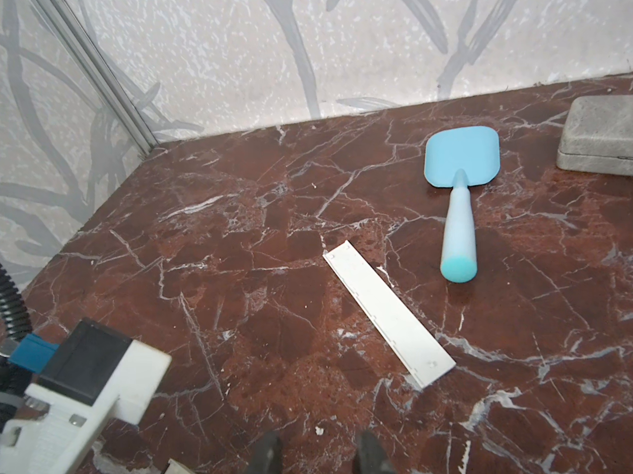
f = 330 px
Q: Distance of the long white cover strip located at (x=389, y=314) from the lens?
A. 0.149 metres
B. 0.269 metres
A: B
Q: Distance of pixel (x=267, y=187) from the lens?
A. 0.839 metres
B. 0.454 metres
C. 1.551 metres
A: B
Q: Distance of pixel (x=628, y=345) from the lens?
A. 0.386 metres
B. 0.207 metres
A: B
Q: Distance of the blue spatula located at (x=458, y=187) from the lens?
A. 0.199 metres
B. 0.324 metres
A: B
